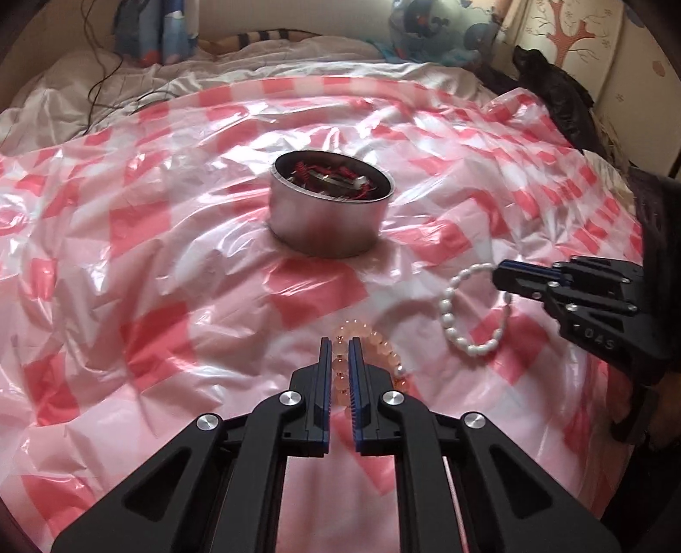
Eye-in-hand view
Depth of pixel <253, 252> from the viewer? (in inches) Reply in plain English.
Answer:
Pixel <253, 252> sits 7.1in from the camera.
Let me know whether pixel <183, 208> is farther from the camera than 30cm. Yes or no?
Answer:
no
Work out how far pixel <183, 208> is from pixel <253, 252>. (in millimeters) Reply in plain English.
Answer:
Pixel <183, 208> and pixel <253, 252> sit about 78mm from each other.
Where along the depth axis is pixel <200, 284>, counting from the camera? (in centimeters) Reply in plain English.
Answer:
In camera coordinates, pixel <200, 284> has a depth of 15.8cm.
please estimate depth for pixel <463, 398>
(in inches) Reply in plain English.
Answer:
The range from the camera to pixel <463, 398> is 5.7in.
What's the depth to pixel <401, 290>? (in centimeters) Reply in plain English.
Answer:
Relative to the camera, pixel <401, 290> sits at a depth of 17.3cm.
